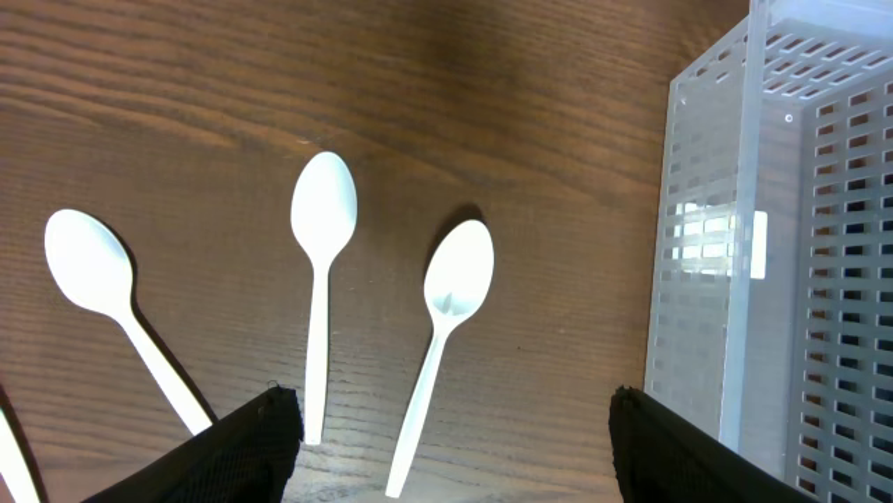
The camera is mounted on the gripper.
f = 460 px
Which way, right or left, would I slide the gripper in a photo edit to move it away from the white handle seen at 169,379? Right
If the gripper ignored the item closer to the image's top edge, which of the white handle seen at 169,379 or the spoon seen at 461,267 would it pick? The white handle
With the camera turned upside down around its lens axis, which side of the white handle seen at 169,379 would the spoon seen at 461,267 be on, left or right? Left
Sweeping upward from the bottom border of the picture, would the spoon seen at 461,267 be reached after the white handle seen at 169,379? Yes
